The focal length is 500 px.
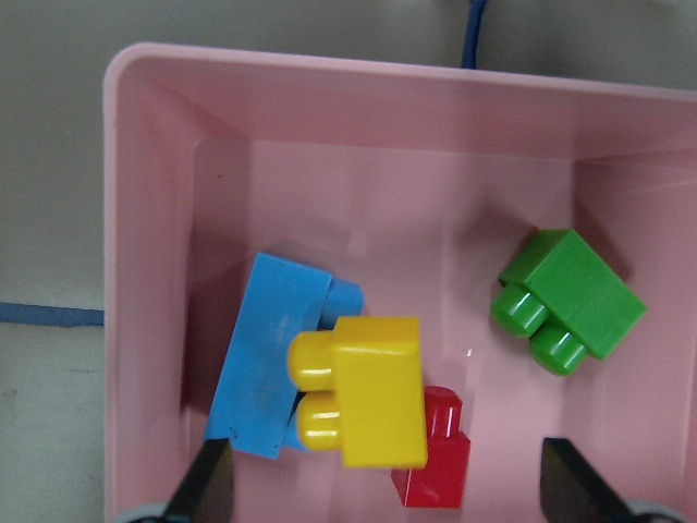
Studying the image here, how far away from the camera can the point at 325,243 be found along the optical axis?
277mm

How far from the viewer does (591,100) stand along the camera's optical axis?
0.649 ft

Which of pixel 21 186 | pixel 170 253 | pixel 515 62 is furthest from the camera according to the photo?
pixel 515 62

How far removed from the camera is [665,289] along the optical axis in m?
0.30

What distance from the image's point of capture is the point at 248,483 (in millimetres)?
281

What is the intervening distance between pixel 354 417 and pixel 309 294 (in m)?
0.07

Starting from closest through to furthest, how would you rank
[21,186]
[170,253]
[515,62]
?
[170,253], [21,186], [515,62]

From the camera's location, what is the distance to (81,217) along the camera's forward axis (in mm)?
262

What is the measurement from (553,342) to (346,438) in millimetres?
129

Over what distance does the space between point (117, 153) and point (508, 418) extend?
25.0cm

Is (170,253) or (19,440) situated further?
(19,440)

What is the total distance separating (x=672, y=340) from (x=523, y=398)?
101 mm

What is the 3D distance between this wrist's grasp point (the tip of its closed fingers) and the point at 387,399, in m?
0.04

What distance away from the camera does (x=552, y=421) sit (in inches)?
11.86

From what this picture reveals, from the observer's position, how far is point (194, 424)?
0.897ft

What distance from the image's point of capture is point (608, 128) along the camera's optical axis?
9.09 inches

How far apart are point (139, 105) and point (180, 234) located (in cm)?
8.7

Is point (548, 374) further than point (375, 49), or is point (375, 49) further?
point (548, 374)

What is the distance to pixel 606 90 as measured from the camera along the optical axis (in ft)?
0.62

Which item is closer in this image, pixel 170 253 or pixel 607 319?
pixel 170 253

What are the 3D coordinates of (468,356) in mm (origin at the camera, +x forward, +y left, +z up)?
(292, -68, -54)

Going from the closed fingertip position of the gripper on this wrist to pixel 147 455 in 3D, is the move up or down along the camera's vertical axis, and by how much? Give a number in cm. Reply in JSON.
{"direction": "down", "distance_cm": 2.0}

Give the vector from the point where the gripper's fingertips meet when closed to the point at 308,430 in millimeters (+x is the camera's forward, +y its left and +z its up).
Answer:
(52, 30, -13)

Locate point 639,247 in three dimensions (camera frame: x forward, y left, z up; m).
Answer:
(0.301, -0.172, 0.009)

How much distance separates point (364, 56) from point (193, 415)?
0.22 metres

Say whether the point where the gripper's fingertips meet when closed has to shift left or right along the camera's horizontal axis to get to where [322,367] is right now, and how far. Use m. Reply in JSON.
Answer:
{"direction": "left", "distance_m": 0.024}

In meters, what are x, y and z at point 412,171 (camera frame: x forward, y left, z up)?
(0.281, -0.034, 0.051)
